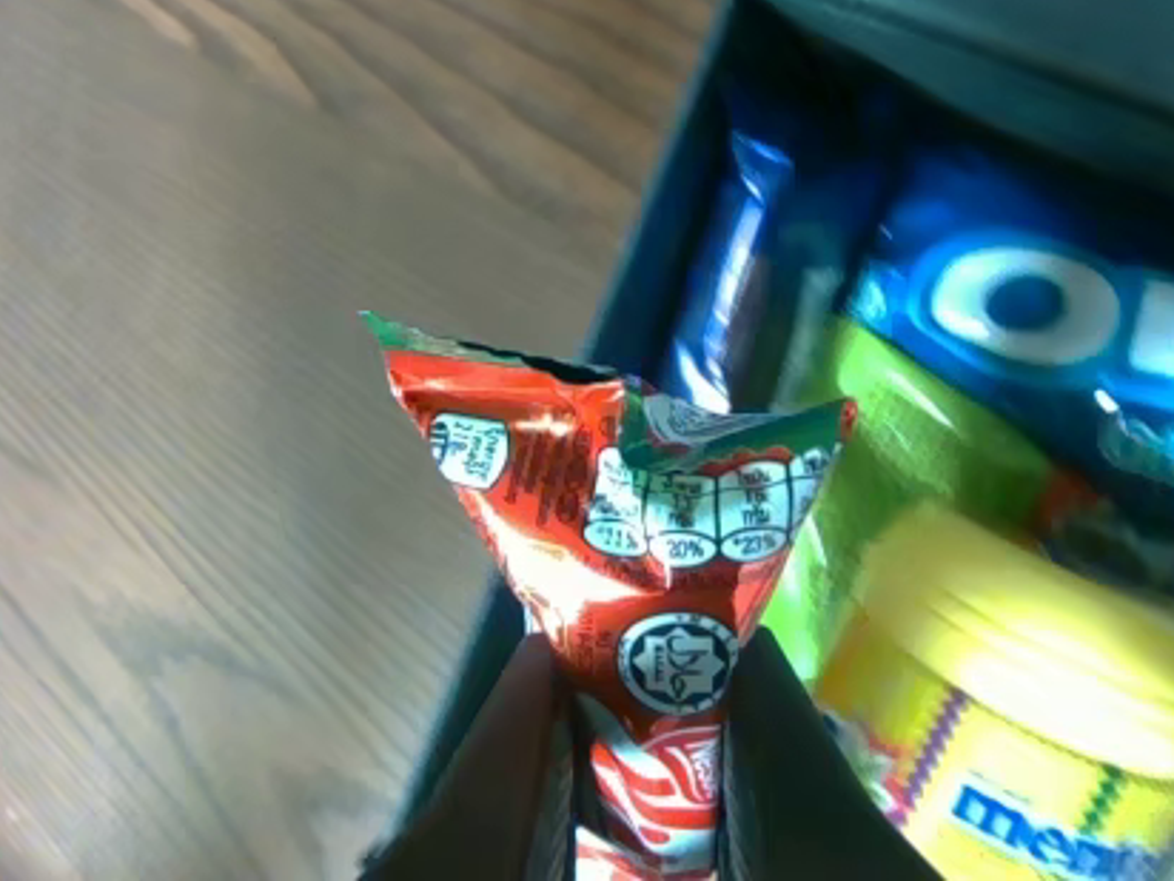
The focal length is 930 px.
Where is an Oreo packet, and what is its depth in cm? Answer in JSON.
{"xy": [1169, 340], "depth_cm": 14.5}
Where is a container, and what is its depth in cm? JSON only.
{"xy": [1035, 691], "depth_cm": 12.3}
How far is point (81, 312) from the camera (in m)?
0.351
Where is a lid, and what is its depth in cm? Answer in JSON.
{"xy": [1087, 662], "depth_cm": 12.3}
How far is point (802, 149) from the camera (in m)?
0.145
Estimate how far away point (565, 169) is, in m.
0.243
